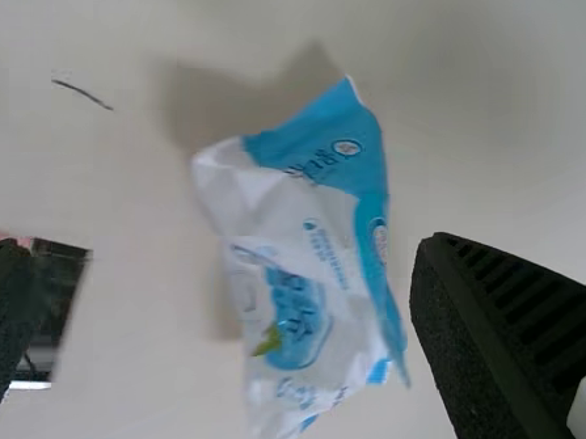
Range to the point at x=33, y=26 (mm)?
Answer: The camera sees the point at x=33, y=26 at a depth of 163 millimetres.
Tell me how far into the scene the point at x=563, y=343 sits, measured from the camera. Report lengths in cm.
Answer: The point at x=563, y=343 appears at a camera distance of 8.1 centimetres.
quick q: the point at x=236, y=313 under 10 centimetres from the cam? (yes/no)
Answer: no
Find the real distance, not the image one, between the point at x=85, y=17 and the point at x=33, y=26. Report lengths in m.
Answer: A straight line from the point at x=85, y=17 to the point at x=33, y=26 would be 0.018 metres long.
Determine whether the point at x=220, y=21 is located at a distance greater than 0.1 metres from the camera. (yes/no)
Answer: yes
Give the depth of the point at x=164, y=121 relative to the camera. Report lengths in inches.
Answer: The camera sees the point at x=164, y=121 at a depth of 7.7 inches.
